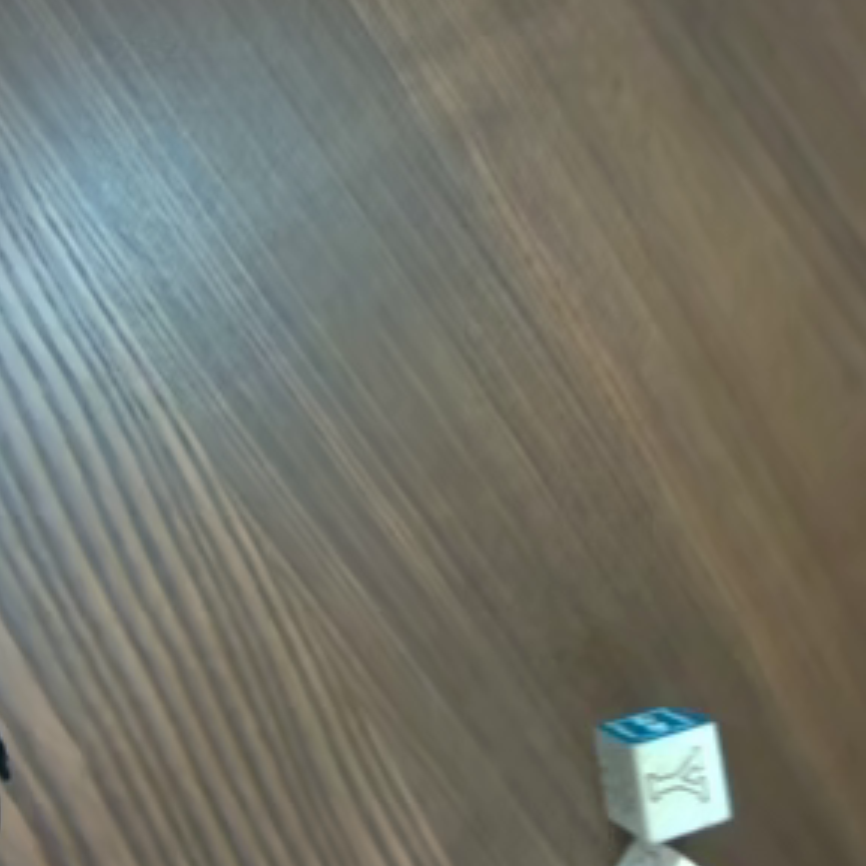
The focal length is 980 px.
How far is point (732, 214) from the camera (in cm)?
36.8
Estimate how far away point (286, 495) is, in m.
0.301
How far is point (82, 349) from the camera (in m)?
0.288
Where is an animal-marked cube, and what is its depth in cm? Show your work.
Location: (660, 759)
Endpoints: (602, 786), (720, 762)
Size in pixels = √((720 - 602)² + (786 - 762)²) = 120 px
Real size ≈ 3.8 cm
Distance from the camera = focal length × real size / size in pixels = 980 × 3.8 / 120 = 31.0 cm
